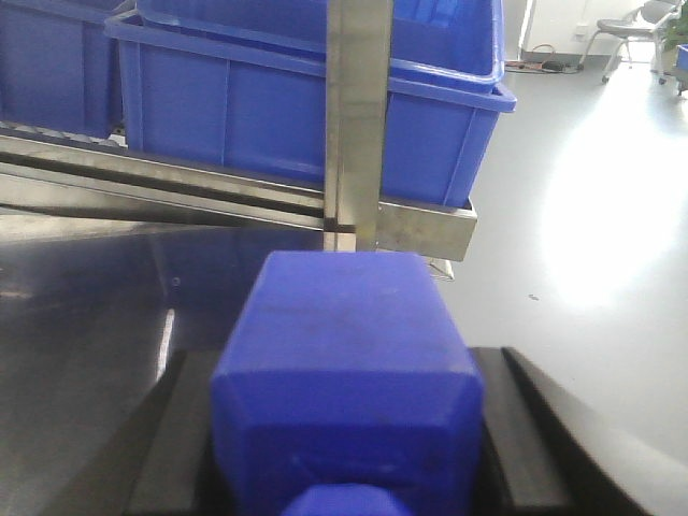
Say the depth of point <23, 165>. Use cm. 63.0 cm
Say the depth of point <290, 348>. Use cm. 8.3 cm
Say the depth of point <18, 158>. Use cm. 63.3 cm
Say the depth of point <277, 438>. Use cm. 7.5 cm
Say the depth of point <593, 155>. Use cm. 268.2 cm
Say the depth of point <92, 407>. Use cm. 38.6 cm
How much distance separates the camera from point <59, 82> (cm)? 66.7 cm
